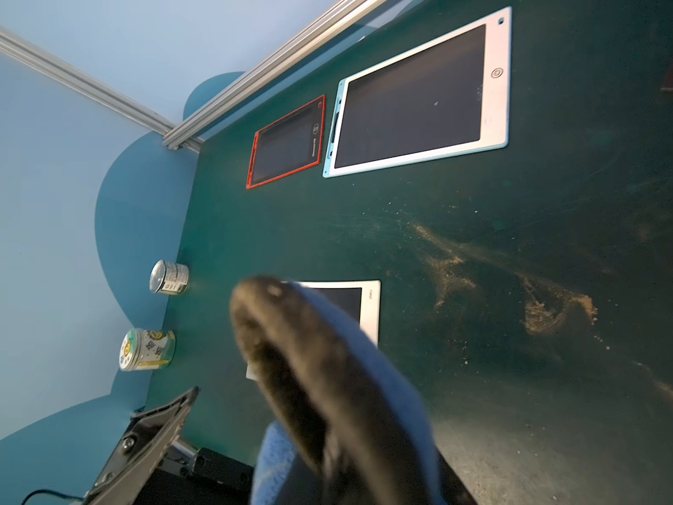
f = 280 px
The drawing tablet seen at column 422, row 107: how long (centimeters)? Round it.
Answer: 28
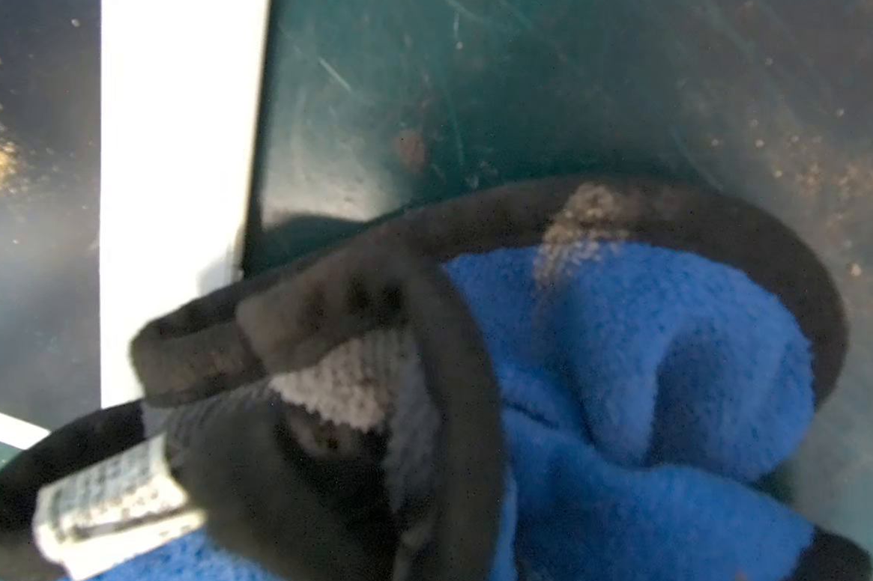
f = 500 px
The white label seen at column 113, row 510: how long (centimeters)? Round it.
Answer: 2
